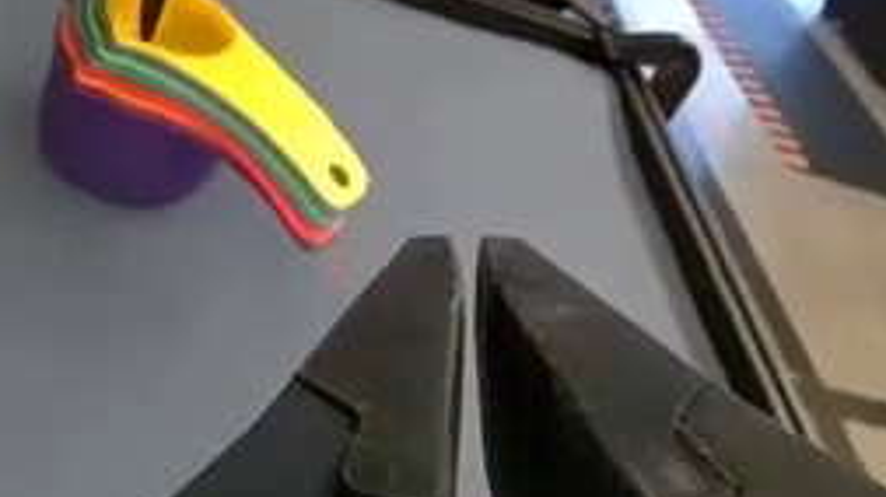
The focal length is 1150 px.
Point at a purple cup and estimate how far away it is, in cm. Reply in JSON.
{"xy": [120, 159], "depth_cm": 45.8}
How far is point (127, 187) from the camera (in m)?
0.463
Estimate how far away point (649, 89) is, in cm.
72.3
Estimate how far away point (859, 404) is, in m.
2.061
